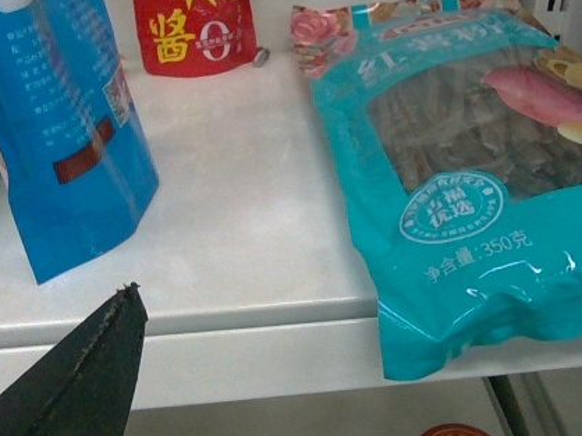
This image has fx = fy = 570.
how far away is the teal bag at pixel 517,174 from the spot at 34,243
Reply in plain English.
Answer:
Roughly 19.7 cm in a straight line.
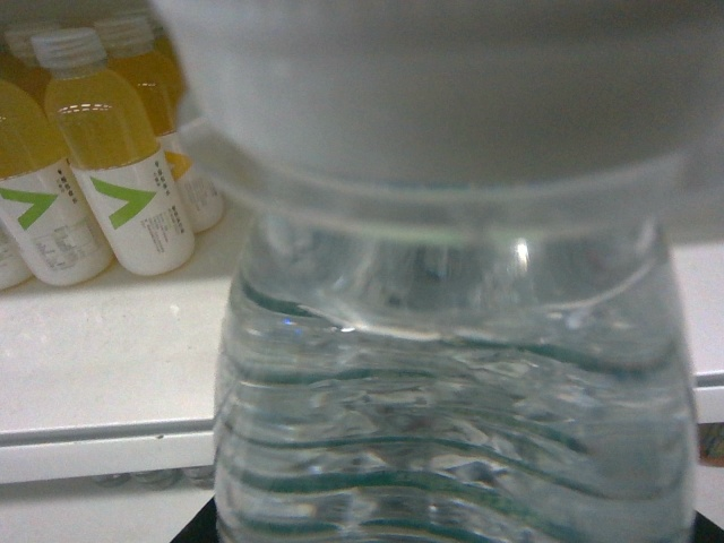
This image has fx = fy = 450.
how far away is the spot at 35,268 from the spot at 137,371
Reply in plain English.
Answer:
Roughly 15.2 cm in a straight line.
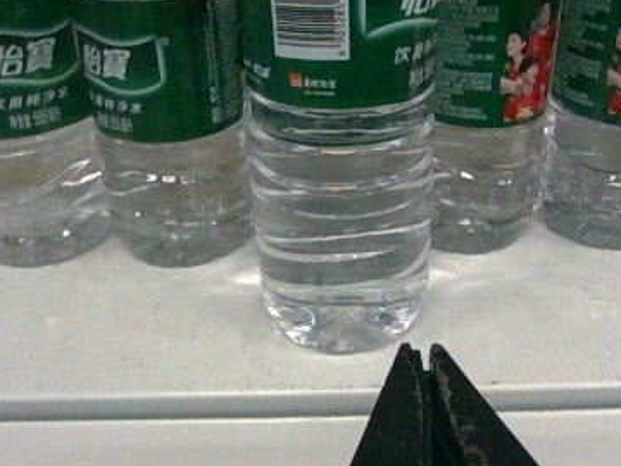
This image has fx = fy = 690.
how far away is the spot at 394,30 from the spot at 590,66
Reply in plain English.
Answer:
Roughly 12.1 cm in a straight line.
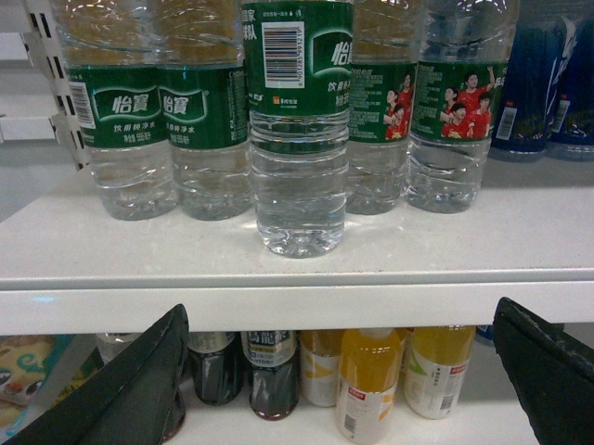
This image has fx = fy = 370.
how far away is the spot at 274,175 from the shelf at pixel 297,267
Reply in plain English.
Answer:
Roughly 6.2 cm in a straight line.
